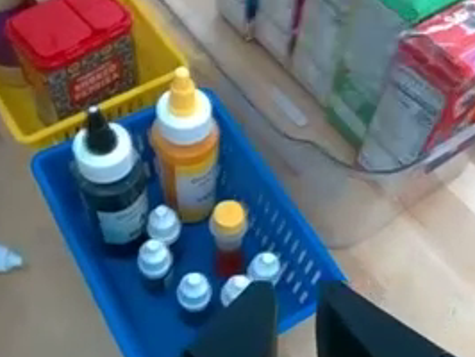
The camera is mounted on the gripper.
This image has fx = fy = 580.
Robot gripper fingers open to 6 cm: is the orange-tipped bottle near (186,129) narrow enough to fit between them? -> Yes.
Please say which way the blue tray near (150,331) must be moved horizontally for it to be centred in this photo. -> Right.
Vertically in the image, from the blue tray near (150,331) to the yellow tray near (158,56): up or down? -> Up.
The blue tray near (150,331) remains still. In the picture, must the orange-tipped bottle travel down or up to get to it? -> Down.
To be centred horizontally in the shot, must the yellow tray near (158,56) move to the right or to the left? -> Right.
